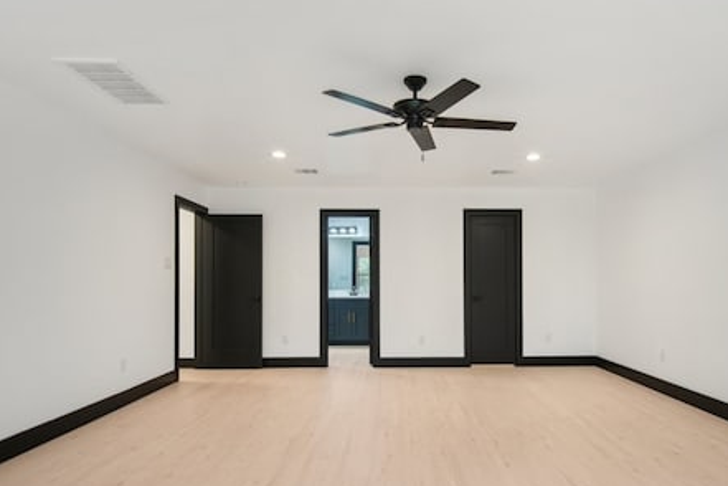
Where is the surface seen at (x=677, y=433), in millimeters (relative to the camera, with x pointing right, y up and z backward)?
(2559, -1556, -3372)

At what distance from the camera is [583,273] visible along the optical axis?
6.52 meters

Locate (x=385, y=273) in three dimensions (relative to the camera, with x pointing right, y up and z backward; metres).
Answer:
(0.35, -0.47, -6.74)

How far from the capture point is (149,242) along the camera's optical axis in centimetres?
531

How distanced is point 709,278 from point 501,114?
99.9 inches

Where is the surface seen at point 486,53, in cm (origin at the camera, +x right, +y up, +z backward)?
(76, 115, -283)

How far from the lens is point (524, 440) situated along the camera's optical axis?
334 cm

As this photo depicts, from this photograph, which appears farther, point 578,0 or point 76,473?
point 76,473

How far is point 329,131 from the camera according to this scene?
4.40 m

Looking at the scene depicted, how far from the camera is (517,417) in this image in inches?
156

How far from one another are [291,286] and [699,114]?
17.3 ft

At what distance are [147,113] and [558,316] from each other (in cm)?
569

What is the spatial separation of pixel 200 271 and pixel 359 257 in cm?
488

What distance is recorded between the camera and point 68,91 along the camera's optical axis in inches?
145

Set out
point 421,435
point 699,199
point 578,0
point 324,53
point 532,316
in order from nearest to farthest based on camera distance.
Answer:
point 578,0
point 324,53
point 421,435
point 699,199
point 532,316

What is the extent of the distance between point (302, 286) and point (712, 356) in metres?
5.06

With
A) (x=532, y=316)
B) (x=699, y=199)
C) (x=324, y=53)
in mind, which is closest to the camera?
(x=324, y=53)

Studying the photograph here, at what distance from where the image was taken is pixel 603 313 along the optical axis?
6.21 metres

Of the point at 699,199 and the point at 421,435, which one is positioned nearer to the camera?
the point at 421,435

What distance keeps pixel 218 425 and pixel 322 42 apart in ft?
10.4

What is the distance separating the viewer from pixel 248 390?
529 centimetres

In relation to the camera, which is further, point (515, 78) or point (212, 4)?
point (515, 78)

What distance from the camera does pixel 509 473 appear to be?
8.99 feet
